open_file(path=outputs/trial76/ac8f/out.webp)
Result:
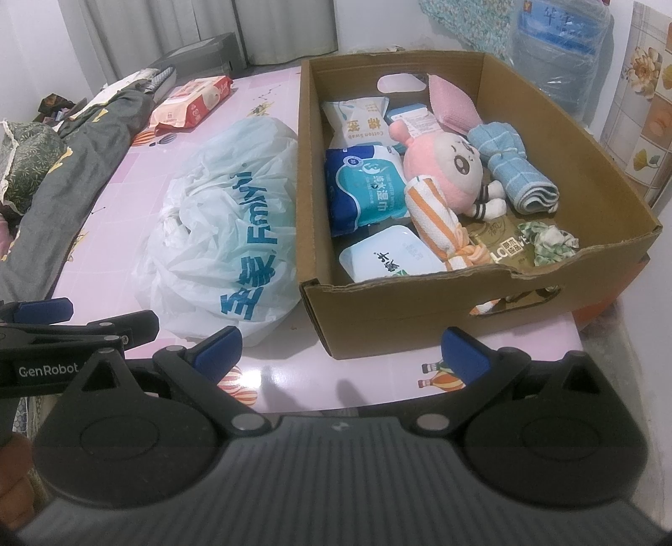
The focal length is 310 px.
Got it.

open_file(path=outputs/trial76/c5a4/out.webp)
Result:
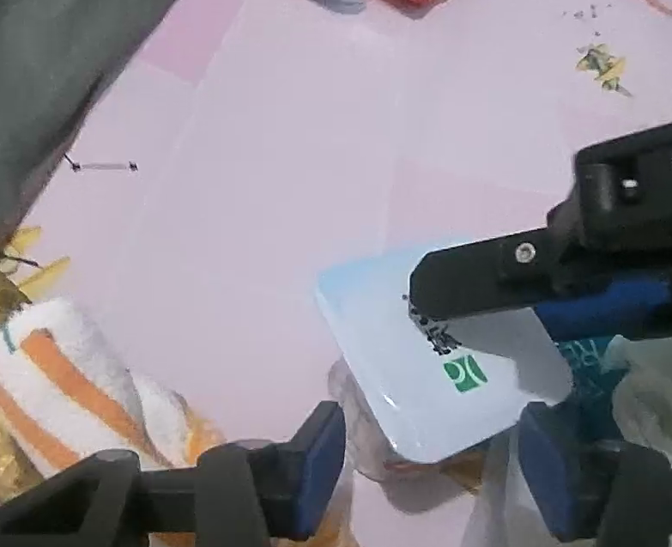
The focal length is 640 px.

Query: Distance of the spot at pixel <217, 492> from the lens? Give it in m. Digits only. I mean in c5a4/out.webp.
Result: 0.091
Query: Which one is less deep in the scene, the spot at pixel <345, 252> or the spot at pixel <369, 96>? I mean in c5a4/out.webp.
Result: spot at pixel <345, 252>
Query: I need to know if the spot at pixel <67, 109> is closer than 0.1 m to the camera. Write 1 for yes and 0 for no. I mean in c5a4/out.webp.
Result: 0
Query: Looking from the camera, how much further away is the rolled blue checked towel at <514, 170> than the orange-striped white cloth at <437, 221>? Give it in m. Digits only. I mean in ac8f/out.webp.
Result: 0.047
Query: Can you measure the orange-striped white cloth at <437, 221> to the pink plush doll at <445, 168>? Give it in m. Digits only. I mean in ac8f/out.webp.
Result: 0.050
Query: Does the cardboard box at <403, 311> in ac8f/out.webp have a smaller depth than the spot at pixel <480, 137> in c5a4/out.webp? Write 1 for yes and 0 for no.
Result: 1
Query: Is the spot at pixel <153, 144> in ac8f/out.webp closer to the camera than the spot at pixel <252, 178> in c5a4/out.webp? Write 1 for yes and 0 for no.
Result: 0
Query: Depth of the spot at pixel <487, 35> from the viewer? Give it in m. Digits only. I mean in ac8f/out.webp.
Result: 1.009
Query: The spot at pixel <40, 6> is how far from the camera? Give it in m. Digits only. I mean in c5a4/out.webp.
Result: 0.255
